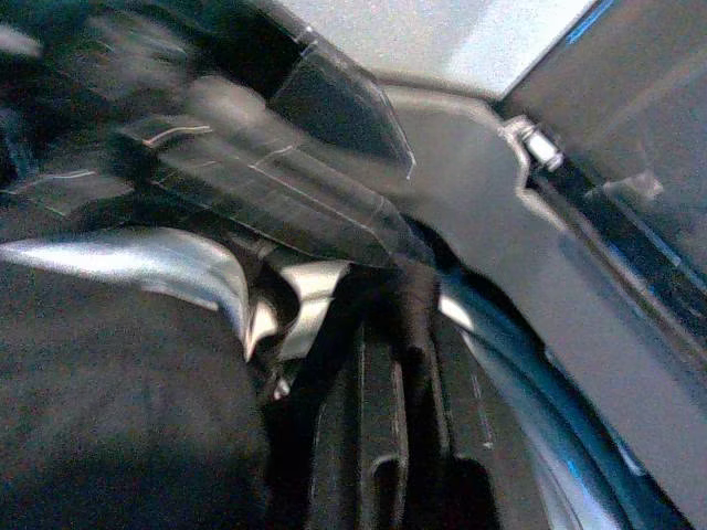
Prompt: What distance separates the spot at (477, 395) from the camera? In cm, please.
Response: 7.2 cm

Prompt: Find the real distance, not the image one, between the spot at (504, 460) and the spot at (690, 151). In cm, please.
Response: 30.1 cm

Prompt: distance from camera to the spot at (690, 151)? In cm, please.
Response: 27.8 cm

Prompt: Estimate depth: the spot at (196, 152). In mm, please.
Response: 79 mm

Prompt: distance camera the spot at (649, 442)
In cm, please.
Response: 29.2 cm

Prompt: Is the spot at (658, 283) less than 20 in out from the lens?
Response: Yes

